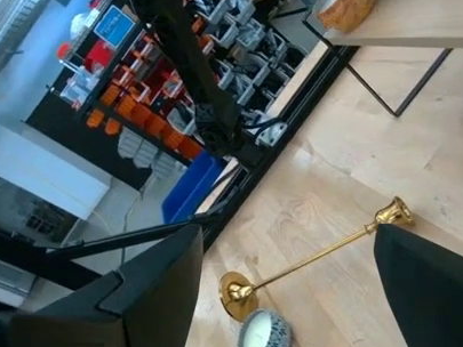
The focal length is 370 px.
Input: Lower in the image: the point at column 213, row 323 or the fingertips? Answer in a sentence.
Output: In the image, the point at column 213, row 323 appears lower than the fingertips.
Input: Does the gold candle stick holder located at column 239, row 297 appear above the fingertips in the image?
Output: No.
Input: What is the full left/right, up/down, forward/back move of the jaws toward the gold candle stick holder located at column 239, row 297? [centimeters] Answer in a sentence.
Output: Along the gripper's own axes, the gold candle stick holder located at column 239, row 297 is offset from the fingertips by 2.7cm to the left, 25.3cm down and 28.8cm forward.
